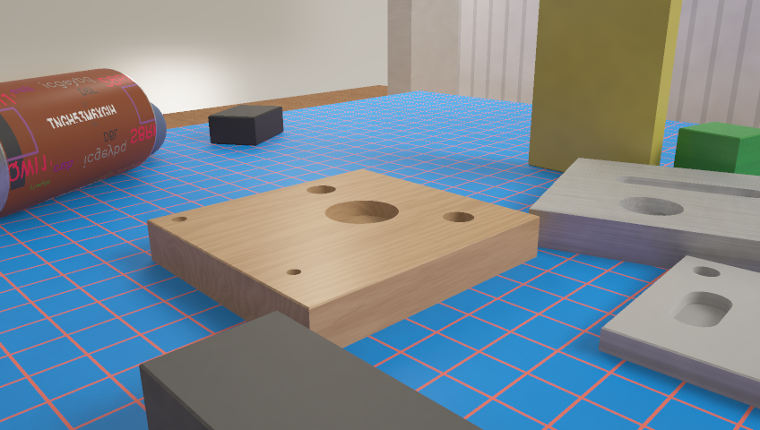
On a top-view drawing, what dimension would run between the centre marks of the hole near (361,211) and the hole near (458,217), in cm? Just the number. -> 4.2
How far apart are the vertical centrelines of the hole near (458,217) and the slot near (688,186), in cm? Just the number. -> 12.6
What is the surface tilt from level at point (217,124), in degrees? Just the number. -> 90
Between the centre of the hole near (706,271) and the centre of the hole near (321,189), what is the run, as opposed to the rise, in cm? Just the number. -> 16.8
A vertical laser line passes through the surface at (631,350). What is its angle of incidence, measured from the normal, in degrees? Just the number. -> 90
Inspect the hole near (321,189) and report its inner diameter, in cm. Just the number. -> 1.4
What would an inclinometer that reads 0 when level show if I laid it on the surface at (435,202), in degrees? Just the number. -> 0
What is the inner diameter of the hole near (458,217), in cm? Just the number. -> 1.3
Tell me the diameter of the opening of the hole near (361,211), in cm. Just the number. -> 3.2
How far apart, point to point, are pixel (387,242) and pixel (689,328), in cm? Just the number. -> 10.5
